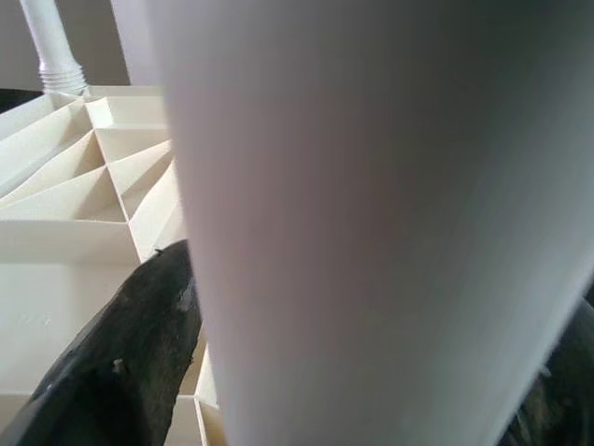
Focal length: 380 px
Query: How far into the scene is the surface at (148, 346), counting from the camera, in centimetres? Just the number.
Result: 6.4
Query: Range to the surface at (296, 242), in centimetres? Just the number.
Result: 4.7
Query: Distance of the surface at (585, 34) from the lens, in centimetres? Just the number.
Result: 3.3
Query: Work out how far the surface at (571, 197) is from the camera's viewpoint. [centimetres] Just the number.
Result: 4.3
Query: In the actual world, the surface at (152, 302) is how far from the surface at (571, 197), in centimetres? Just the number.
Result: 6.5
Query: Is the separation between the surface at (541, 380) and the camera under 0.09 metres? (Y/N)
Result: Y
